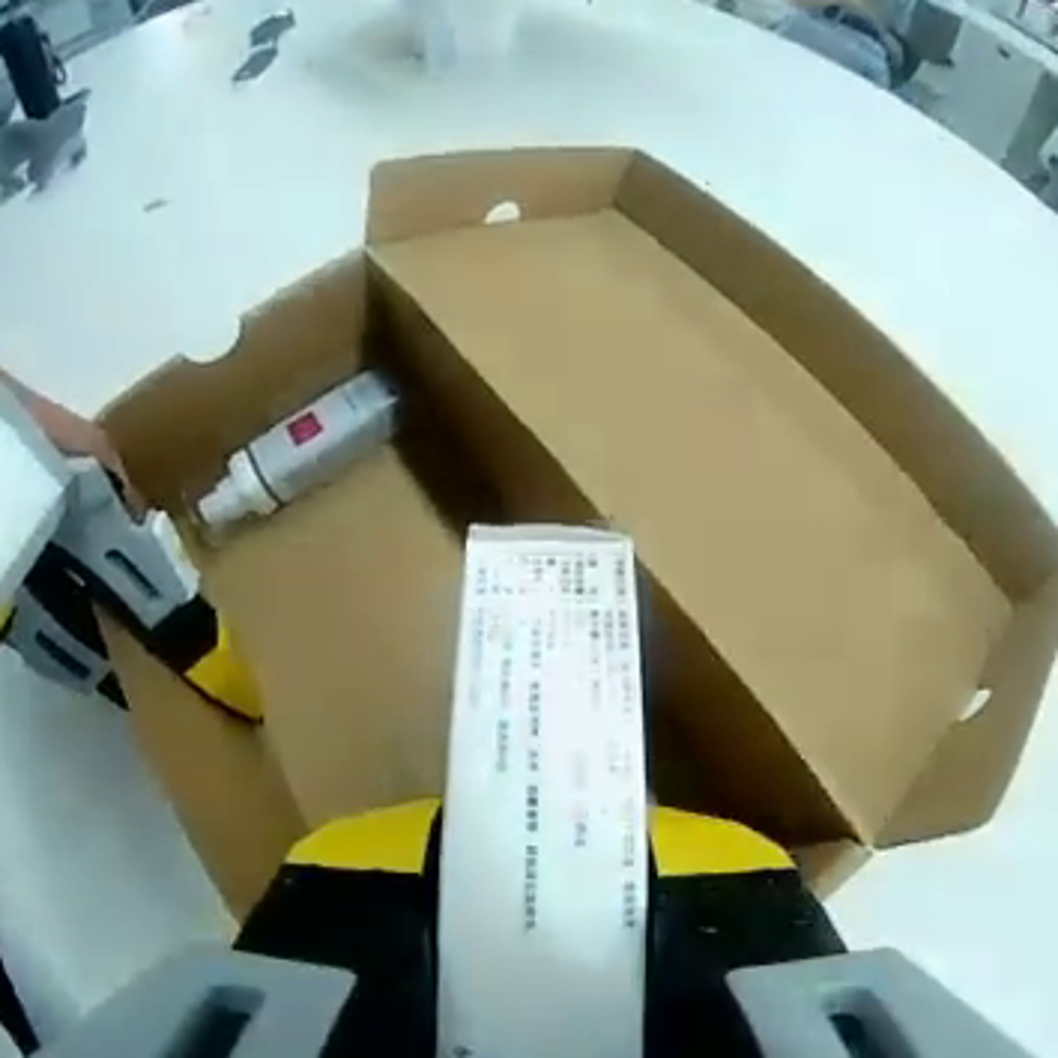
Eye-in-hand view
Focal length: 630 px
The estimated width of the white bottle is 35 millimetres.
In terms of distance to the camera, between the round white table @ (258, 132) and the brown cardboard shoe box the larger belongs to the round white table.
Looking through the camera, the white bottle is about 285 millimetres away.
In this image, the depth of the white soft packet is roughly 98 millimetres.
